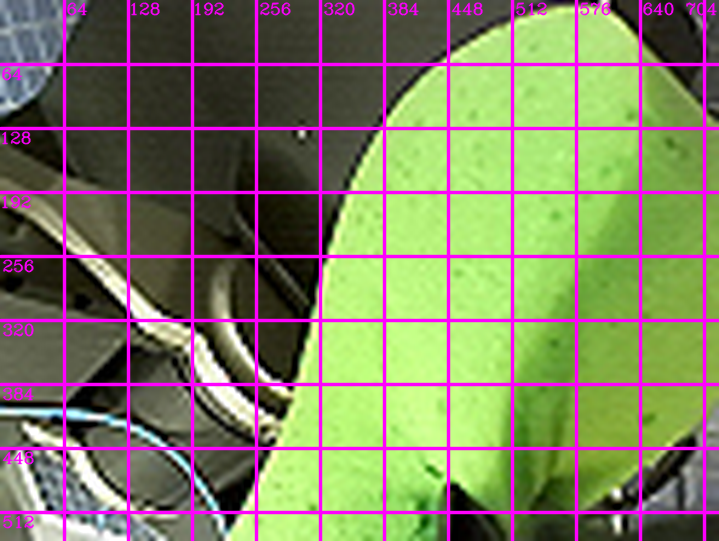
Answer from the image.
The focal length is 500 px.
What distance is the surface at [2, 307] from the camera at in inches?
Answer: From the viewpoint of this photo, the surface at [2, 307] is 9.7 inches away.
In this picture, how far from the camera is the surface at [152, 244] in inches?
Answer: The distance between the lens and the surface at [152, 244] is 10.8 inches.
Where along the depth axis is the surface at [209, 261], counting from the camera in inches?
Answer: The depth of the surface at [209, 261] is 11.2 inches.
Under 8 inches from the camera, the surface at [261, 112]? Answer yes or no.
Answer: No.
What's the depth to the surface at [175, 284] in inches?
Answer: The surface at [175, 284] is at a depth of 10.4 inches.
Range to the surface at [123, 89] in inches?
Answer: In this image, the depth of the surface at [123, 89] is roughly 16.2 inches.
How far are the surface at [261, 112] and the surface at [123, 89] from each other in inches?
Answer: Between the surface at [261, 112] and the surface at [123, 89], the distance is 6.4 inches.
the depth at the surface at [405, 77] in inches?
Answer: The camera is separated from the surface at [405, 77] by 10.6 inches.
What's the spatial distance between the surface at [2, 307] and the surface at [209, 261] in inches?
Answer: As the crow flies, the surface at [2, 307] to the surface at [209, 261] is 3.7 inches.
